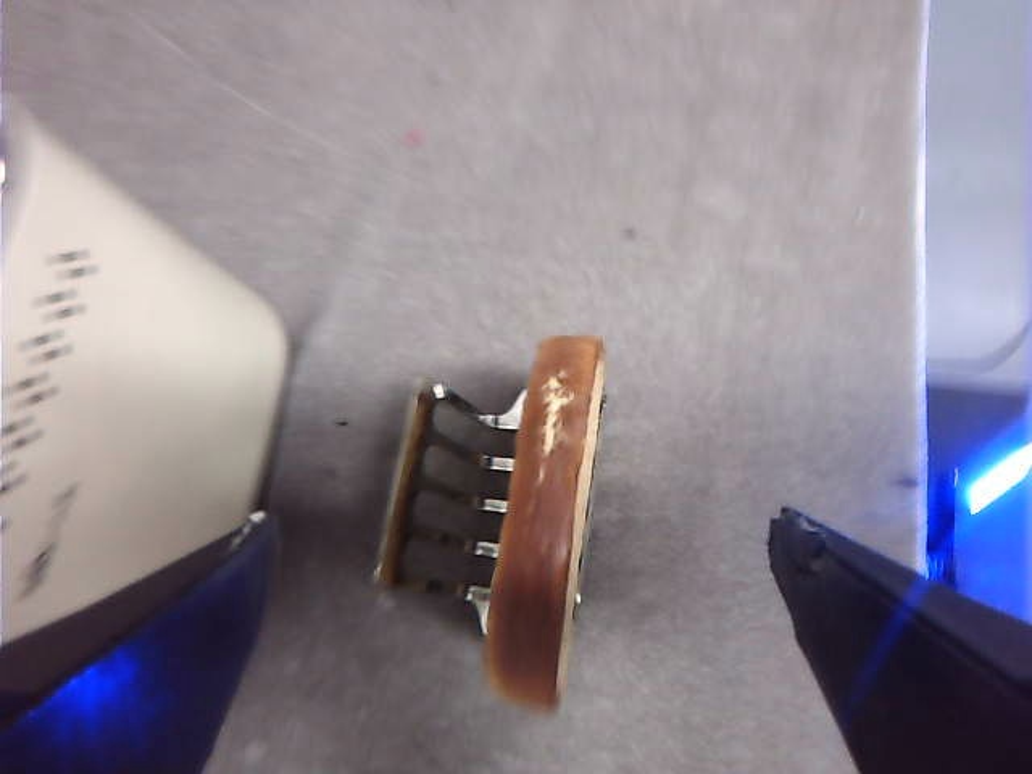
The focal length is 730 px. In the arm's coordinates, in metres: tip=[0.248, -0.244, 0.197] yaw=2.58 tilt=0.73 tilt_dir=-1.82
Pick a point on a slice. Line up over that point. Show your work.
Slice: pixel (547, 518)
Going straight down, the gripper lands at: (648, 593)
Gap right in the image: about -0.010 m
Gap up in the image: about 0.012 m
Image right, in the arm's axes = (cos(yaw), sin(yaw)) = (cos(2.58), sin(2.58)) = (-0.846, 0.533)
Image up, in the arm's axes = (-sin(yaw), cos(yaw)) = (-0.533, -0.846)
Move = gap right * image right + gap up * image up = -0.010 * (-0.846, 0.533) + 0.012 * (-0.533, -0.846) = (0.002, -0.015) m
Target = tip + move = (0.248, -0.244) + (0.002, -0.015) = (0.250, -0.259) m
Length of the move = sqrt(0.002^2 + (-0.015)^2) = 0.015 m
Lined up before moving (within 0.02 m)? 0.015 < 0.02, so yes
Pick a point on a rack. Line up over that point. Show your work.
Rack: pixel (437, 500)
Going straight down, the gripper lands at: (648, 593)
Gap right in the image: about -0.093 m
Gap up in the image: about 0.042 m
Image right, in the arm's axes = (cos(yaw), sin(yaw)) = (cos(2.58), sin(2.58)) = (-0.846, 0.533)
Image up, in the arm's axes = (-sin(yaw), cos(yaw)) = (-0.533, -0.846)
Move = gap right * image right + gap up * image up = -0.093 * (-0.846, 0.533) + 0.042 * (-0.533, -0.846) = (0.056, -0.085) m
Target = tip + move = (0.248, -0.244) + (0.056, -0.085) = (0.304, -0.329) m
Length of the move = sqrt(0.056^2 + (-0.085)^2) = 0.102 m
Lined up before moving (within 0.02 m)? 0.102 >= 0.02, so no
